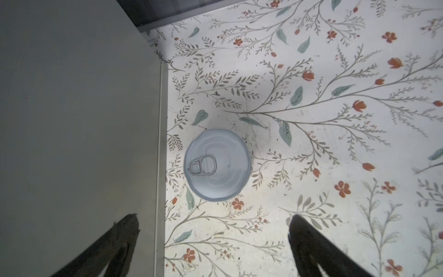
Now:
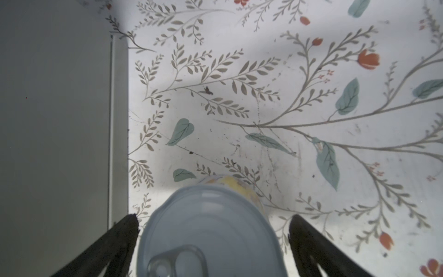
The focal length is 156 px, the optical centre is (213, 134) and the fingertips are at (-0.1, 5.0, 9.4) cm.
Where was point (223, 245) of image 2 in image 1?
[223, 152]
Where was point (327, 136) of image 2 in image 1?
[285, 117]
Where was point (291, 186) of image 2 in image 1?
[264, 145]
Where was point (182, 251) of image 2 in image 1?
[204, 157]
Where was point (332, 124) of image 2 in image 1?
[288, 111]
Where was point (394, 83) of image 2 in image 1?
[321, 88]
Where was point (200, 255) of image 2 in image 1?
[213, 157]
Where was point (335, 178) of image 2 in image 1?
[289, 140]
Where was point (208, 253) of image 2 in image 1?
[216, 156]
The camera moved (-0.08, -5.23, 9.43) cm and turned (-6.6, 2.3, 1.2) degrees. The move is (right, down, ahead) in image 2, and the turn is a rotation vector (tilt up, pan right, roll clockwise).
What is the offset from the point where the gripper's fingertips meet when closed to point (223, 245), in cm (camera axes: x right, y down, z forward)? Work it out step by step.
Match in image 1: (223, 152)
Lens distortion: small
With the camera's turn undone = (223, 152) rotated by (6.6, -2.3, -1.2) degrees = (217, 134)
Shift in y = 134 − 245 = -111 px
Pixels from centre = 134 − 134 = 0 px
Depth = (focal length × move down − pixels from centre × move ahead) ÷ shift = (156 × (-5.23) − 0 × 9.43) ÷ (-111) = (-815.88 − 0) ÷ (-111) = -815.88 ÷ (-111) = 7.4 cm
Right of the camera ≈ 0.5 cm
Down from the camera ≈ 4.9 cm
From the fingertips = (right, down, depth) − fingertips = (0.5, 4.9, 7.4) − (-0.1, 5.0, 9.4) = (0.6, -0.1, -2.0) cm
Between the fingers? maybe
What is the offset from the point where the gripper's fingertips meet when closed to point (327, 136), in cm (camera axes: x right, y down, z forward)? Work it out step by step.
Match in image 1: (285, 117)
Lens distortion: small
With the camera's turn undone = (285, 117) rotated by (6.6, -2.3, -1.2) degrees = (278, 98)
Shift in x = 278 − 327 = -49 px
Pixels from centre = 278 − 213 = 65 px
Depth = (focal length × move right − pixels from centre × move ahead) ÷ shift = (156 × (-0.08) − 65 × 9.43) ÷ (-49) = (-12.48 − 612.95) ÷ (-49) = -625.43 ÷ (-49) = 12.8 cm
Right of the camera = (x − centre x) × depth ÷ focal length = (327 − 213) × 12.8 ÷ 156 = 9.4 cm
Down from the camera = (y − centre y) × depth ÷ focal length = (136 − 134) × 12.8 ÷ 156 = 0.2 cm
From the fingertips = (right, down, depth) − fingertips = (9.4, 0.2, 12.8) − (-0.1, 5.0, 9.4) = (9.5, -4.8, 3.4) cm
Between the fingers? no
